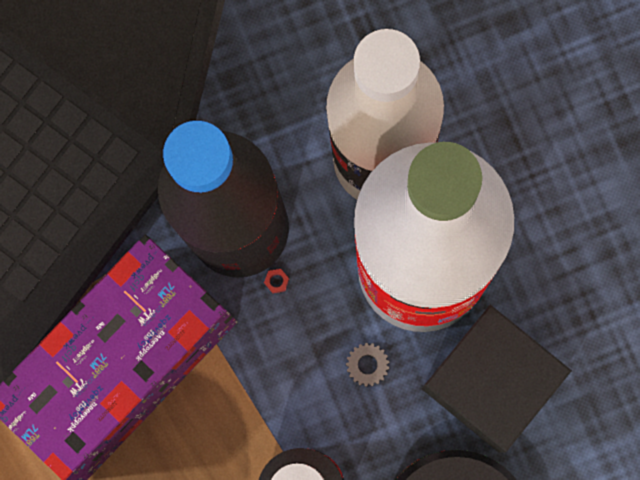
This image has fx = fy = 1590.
which one closer to camera, the bottle at (380, 106) or the cube at (496, 379)? Answer: bottle
distance the bottle at (380, 106) and the spot at pixel (69, 78)
(in centimetres) Answer: 26.8
Compute the norm of the vector from the spot at pixel (253, 420) to the gear at (358, 356). (in centimetres) Answer: 7.2
How far from the camera would you say the gear at (358, 356) is, in centimetres? Answer: 92.6
Which is the closer of the two, the spot at pixel (433, 191) or the spot at pixel (576, 353)? Answer: spot at pixel (433, 191)
For the spot at pixel (253, 420) and the spot at pixel (249, 154), how much farther from the camera is the first, in centimetres? Answer: 13.8
